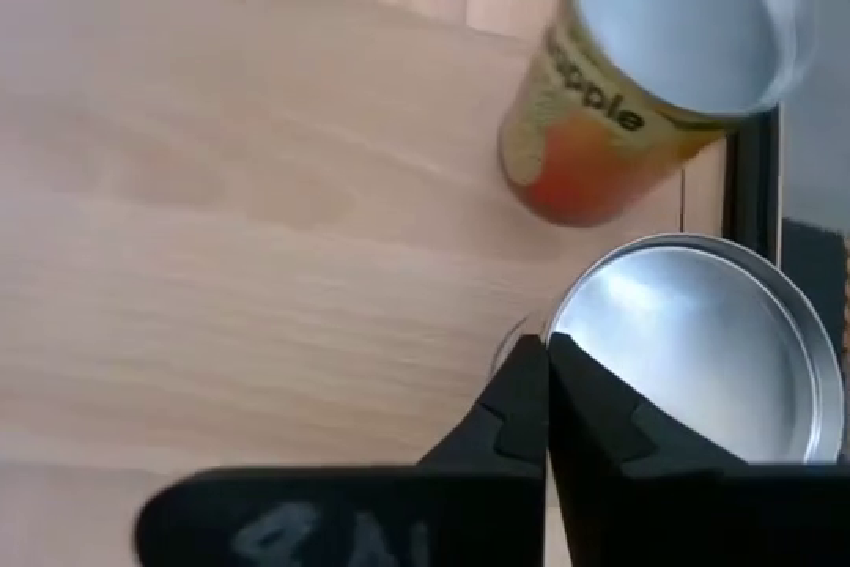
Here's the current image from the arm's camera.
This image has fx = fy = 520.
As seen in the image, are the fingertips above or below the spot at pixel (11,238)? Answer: Below
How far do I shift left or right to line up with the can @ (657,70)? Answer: Right 29 millimeters
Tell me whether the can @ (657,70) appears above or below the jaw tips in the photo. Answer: Above
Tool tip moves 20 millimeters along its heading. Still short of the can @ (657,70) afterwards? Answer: Yep
